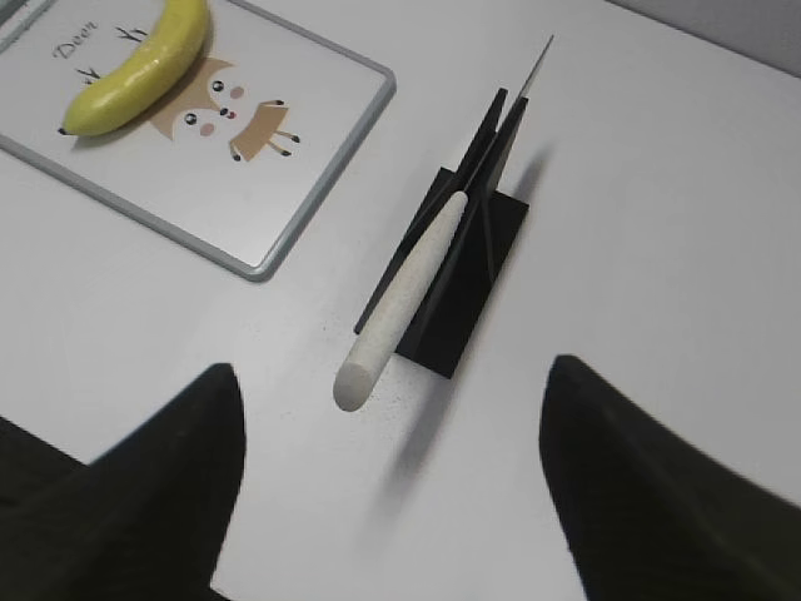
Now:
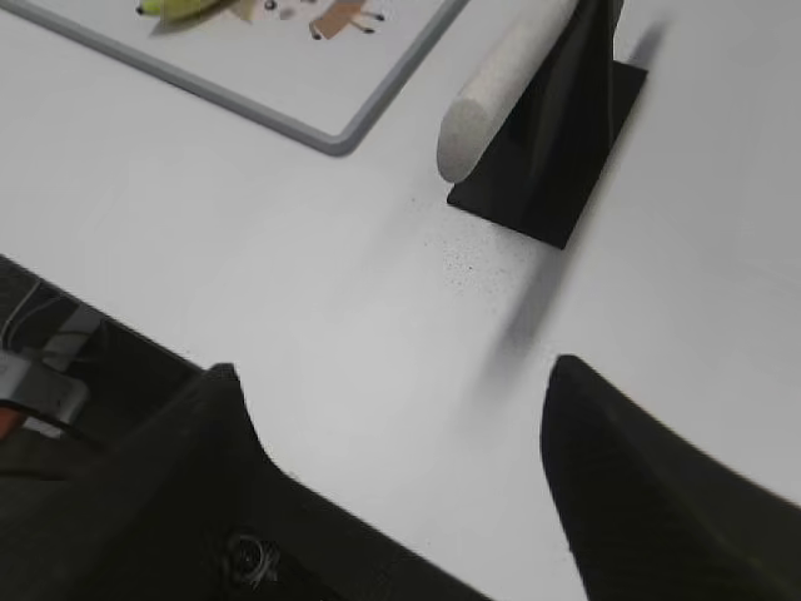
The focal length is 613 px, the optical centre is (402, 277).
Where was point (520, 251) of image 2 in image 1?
[414, 379]
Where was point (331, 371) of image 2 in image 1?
[252, 498]
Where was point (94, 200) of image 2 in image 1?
[28, 330]
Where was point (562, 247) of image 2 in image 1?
[449, 376]
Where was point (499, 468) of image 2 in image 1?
[391, 581]
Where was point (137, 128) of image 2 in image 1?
[65, 251]
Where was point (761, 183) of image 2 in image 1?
[610, 316]
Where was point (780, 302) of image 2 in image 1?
hidden
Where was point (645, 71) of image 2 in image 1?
[527, 205]
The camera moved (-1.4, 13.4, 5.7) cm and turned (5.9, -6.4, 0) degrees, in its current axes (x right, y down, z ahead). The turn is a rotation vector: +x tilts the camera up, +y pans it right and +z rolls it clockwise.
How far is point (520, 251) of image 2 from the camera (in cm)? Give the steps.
In image 1: (414, 379)
Lens distortion: small
Without the rotation = (414, 379) rotated by (-5.9, 6.4, 0) degrees = (484, 446)
Disparity in y = 446 - 251 = 195 px
Pixels from centre = 446 - 277 = 169 px
Depth = (focal length * move down - pixels from centre * move ahead) / disparity = (613 * 13.4 - 169 * 5.7) / 195 = (8214.2 - 963.3) / 195 = 7250.9 / 195 = 37.2 cm
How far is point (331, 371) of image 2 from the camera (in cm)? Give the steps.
In image 1: (252, 498)
Lens distortion: small
Without the rotation = (252, 498) rotated by (-5.9, 6.4, 0) degrees = (318, 567)
Disparity in y = 567 - 371 = 196 px
Pixels from centre = 567 - 277 = 290 px
Depth = (focal length * move down - pixels from centre * move ahead) / disparity = (613 * 13.4 - 290 * 5.7) / 196 = (8214.2 - 1653) / 196 = 6561.2 / 196 = 33.5 cm
